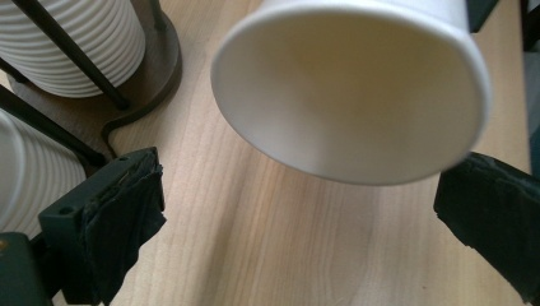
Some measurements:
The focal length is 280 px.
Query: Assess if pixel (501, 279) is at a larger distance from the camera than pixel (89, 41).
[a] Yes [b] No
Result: [a] Yes
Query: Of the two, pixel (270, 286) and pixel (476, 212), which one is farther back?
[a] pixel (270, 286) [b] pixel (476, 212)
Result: [a] pixel (270, 286)
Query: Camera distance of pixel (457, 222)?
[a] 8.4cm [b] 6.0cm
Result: [a] 8.4cm
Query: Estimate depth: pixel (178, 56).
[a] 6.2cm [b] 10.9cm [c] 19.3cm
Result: [c] 19.3cm
